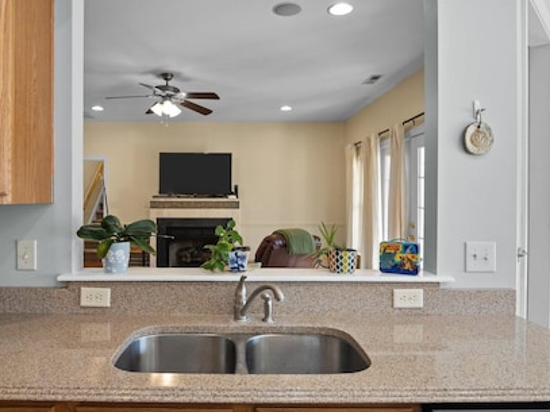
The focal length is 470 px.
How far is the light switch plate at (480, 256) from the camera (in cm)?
177.0
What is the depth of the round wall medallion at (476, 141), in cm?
175.5
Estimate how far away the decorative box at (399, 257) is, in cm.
181.8
